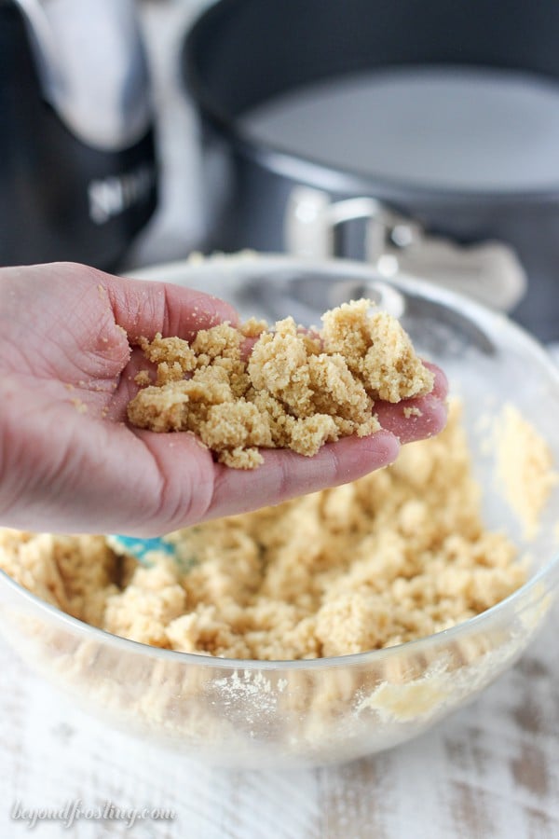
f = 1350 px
Q1. What's the camera's distance to the silver metal lever?
A1. roughly 53.4 centimeters

Q2. how long is the silver metal lever
A2. roughly 10.0 centimeters

